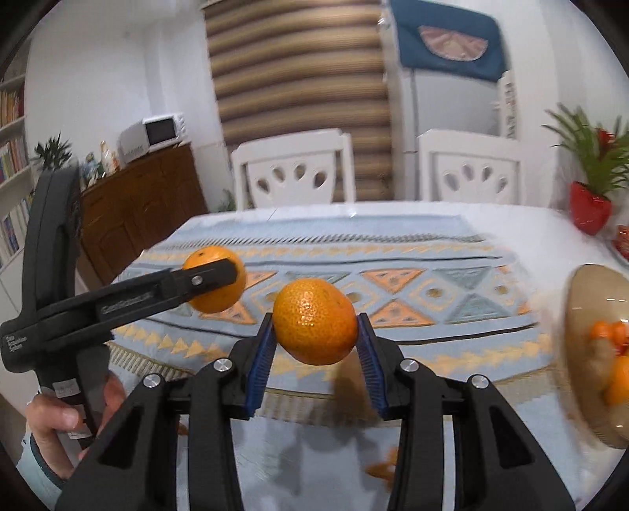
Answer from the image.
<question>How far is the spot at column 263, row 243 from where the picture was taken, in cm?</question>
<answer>It's roughly 41.7 cm from the lens.</answer>
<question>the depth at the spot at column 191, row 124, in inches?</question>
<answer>Close to 62.7 in.</answer>
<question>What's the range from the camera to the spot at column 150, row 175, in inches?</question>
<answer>Approximately 47.8 in.</answer>
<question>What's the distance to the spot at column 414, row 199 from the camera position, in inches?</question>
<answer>Estimated at 43.1 in.</answer>
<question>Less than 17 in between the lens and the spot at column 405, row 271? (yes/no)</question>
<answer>Yes</answer>
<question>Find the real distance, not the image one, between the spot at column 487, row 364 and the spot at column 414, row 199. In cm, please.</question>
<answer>Somewhere around 105.1 cm.</answer>
